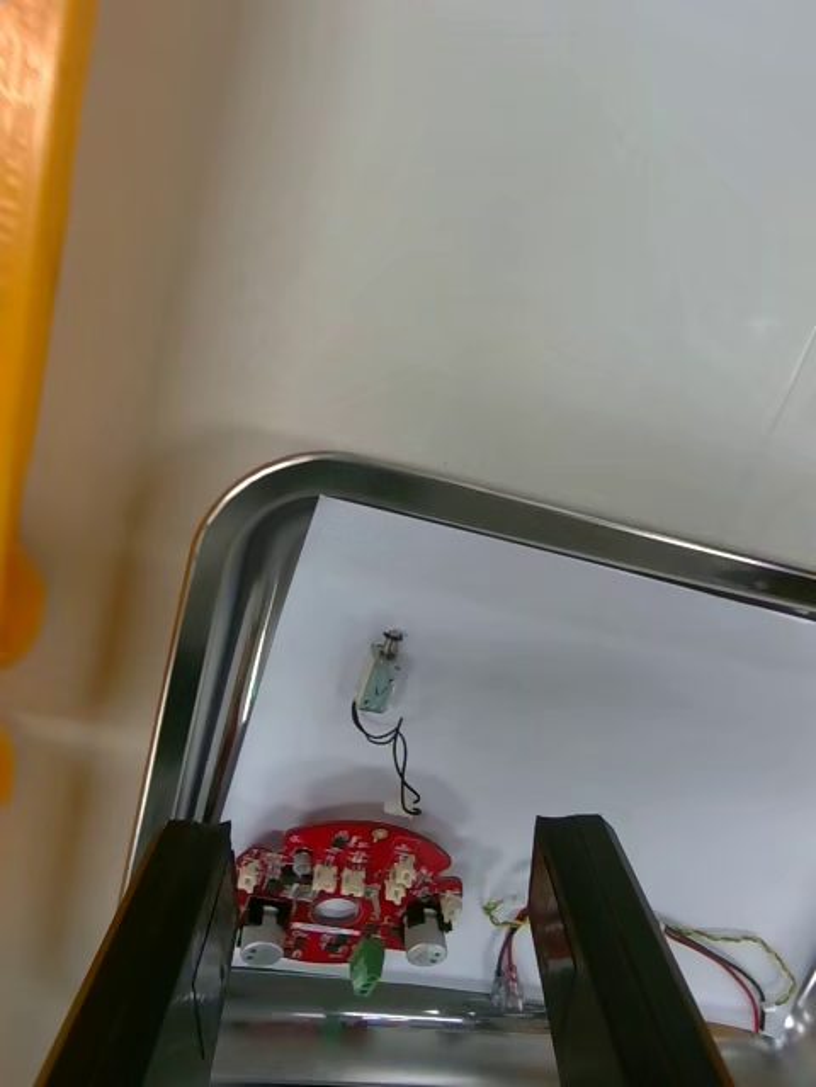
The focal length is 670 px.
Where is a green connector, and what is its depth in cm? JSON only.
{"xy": [366, 963], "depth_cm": 26.7}
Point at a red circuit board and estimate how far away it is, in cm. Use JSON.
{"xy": [373, 870], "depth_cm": 25.1}
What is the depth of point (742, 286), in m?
0.21
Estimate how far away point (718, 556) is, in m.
0.21
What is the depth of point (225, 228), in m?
0.19
